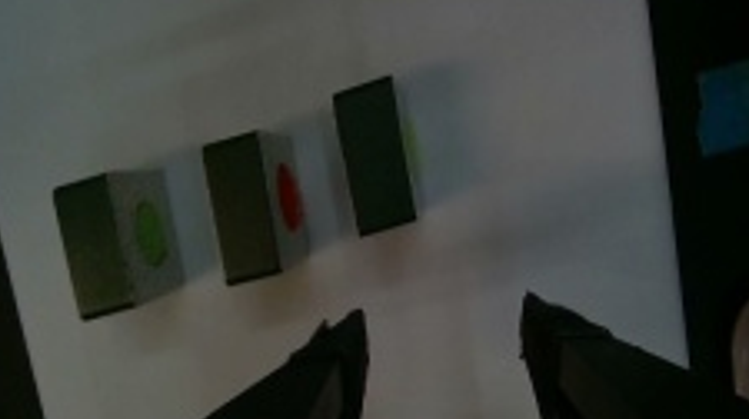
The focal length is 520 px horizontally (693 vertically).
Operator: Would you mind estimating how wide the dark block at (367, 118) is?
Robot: 1.9 cm.
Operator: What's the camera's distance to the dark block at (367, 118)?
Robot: 17.1 cm.
